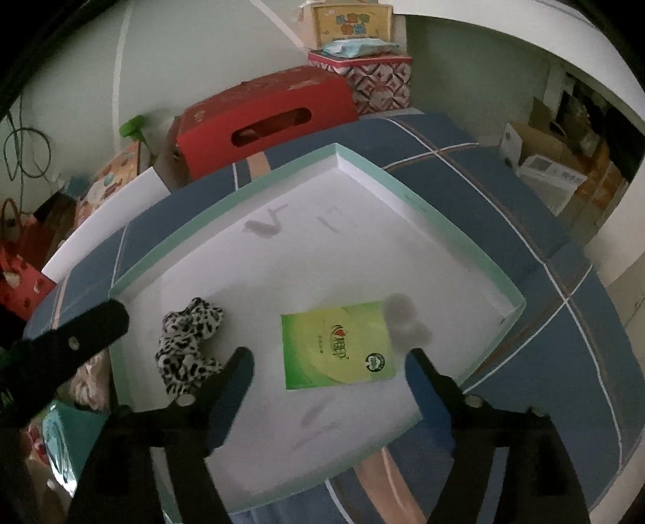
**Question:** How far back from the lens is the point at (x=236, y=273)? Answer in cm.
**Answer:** 20.3 centimetres

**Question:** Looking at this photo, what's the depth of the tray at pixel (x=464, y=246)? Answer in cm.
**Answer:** 16.0 centimetres

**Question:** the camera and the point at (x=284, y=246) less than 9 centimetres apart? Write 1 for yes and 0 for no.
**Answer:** 0

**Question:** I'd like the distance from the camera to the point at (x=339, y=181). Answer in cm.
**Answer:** 23.8 centimetres

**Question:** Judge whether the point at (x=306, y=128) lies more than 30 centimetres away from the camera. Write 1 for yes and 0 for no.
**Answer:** 1

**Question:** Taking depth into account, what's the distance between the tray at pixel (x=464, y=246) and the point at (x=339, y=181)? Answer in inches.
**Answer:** 5.5 inches

